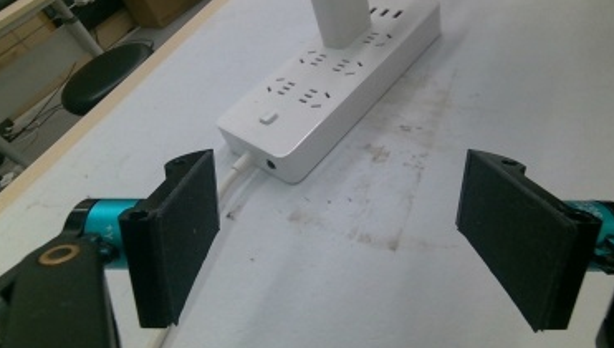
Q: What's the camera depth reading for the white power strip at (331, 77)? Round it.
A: about 29 centimeters
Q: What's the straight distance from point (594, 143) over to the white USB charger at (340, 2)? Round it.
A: about 20 centimeters
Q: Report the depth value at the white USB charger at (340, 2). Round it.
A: about 29 centimeters
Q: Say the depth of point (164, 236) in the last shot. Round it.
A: about 7 centimeters
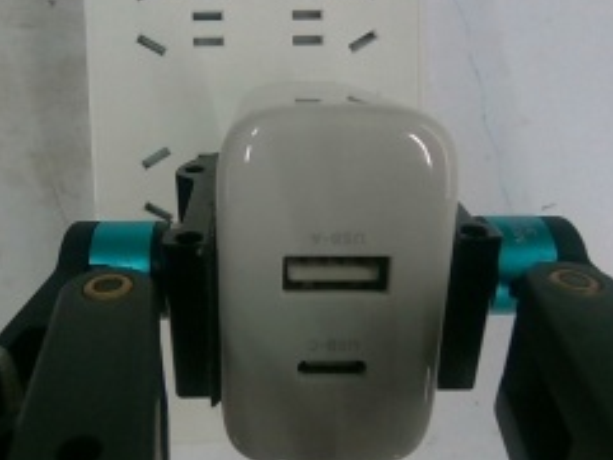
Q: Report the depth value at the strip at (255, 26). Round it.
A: about 14 centimeters
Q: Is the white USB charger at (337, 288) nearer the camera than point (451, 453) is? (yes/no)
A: yes
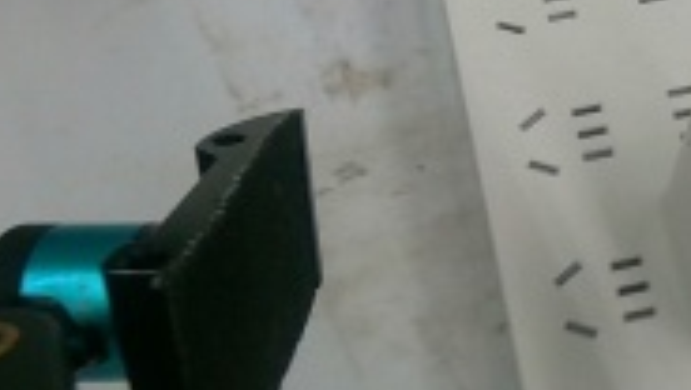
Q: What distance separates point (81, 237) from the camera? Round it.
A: about 9 centimeters
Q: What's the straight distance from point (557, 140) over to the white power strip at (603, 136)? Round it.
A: about 1 centimeter
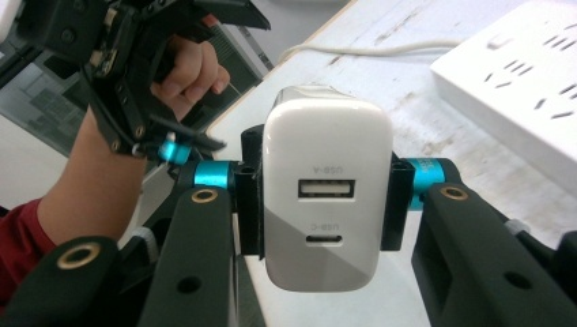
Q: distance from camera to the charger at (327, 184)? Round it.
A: about 8 centimeters
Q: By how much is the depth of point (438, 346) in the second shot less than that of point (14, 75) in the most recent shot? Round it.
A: 156 centimeters
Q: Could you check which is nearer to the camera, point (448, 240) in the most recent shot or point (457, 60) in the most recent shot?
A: point (448, 240) in the most recent shot
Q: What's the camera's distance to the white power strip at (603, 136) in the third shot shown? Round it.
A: about 20 centimeters
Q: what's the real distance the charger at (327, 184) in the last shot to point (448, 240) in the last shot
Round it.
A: about 3 centimeters
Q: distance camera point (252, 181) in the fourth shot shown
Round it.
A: about 9 centimeters
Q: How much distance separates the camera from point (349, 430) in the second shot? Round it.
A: about 9 centimeters
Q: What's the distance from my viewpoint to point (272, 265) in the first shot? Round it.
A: about 23 centimeters
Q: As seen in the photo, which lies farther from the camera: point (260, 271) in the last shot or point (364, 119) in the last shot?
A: point (260, 271) in the last shot
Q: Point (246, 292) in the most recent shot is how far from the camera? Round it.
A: about 25 centimeters
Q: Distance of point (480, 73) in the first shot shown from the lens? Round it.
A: about 29 centimeters
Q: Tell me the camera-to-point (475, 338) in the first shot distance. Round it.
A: about 17 centimeters
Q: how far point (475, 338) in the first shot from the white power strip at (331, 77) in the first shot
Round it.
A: about 21 centimeters
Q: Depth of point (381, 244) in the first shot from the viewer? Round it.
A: about 22 centimeters
